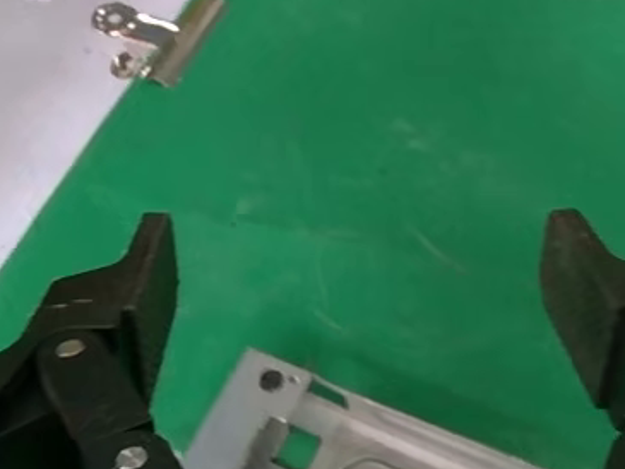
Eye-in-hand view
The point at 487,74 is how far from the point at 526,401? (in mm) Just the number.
172
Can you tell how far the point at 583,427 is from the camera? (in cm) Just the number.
26.1
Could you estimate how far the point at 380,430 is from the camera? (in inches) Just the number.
10.3
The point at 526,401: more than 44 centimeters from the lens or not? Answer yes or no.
No.
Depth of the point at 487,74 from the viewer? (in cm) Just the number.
36.9
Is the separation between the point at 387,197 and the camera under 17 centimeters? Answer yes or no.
No.
